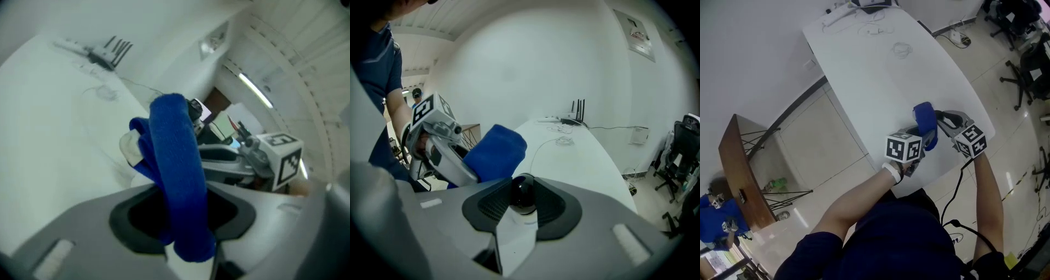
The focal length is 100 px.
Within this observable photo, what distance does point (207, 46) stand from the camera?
96.5 centimetres

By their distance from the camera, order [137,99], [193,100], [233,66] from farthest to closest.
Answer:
[233,66]
[193,100]
[137,99]

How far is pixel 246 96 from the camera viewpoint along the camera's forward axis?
270.4 cm

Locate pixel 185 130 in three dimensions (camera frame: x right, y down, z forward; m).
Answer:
(0.010, -0.009, 0.084)

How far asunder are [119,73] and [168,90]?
2.727 feet

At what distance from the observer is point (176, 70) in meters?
1.07

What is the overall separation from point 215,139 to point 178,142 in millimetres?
1426

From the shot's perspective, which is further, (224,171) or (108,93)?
(108,93)

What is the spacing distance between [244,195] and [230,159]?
0.12m

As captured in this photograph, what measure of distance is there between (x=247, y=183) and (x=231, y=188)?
0.249ft

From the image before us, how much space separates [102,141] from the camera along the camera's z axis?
19.5 cm

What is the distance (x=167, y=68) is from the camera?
37.37 inches

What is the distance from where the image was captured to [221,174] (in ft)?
0.39

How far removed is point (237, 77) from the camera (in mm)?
2436

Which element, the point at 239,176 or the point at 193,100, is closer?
the point at 239,176

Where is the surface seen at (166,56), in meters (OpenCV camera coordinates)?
(-0.093, -0.880, 0.806)

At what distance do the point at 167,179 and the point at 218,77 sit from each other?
4.16m

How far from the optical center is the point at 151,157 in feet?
0.32

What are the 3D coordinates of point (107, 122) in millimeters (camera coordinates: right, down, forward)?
(-193, -48, 243)

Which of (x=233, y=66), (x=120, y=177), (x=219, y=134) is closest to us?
(x=120, y=177)

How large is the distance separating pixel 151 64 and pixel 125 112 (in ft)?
2.60

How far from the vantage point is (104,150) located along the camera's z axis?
0.19 m

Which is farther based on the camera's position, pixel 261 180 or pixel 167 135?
pixel 261 180
